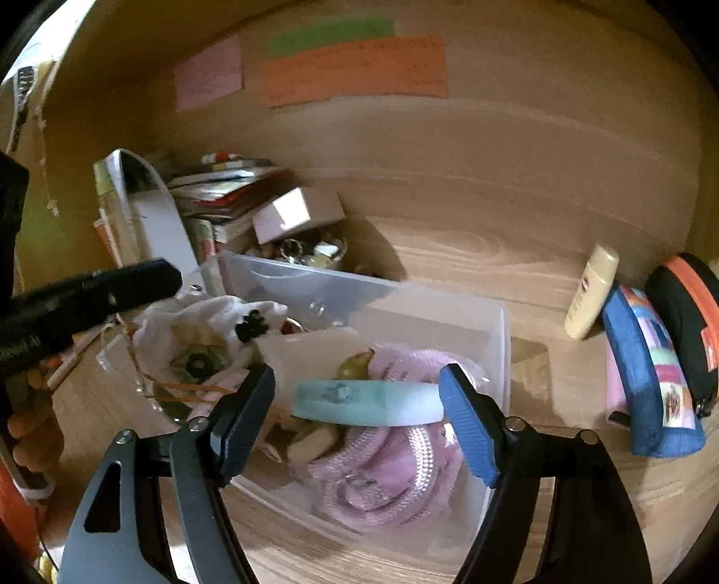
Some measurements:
Question: Locate a mint-and-white tube and estimate the distance from the camera (meters).
Answer: (366, 402), 0.122 m

Question: Tell me if the cream bottle is farther away than pixel (532, 247).
Answer: No

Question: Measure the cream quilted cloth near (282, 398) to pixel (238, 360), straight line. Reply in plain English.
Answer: I can't spot any cream quilted cloth.

Question: How far is the white cloth bag from me, looking through this camera? Reply in plain English.
Answer: Maybe 0.172 m.

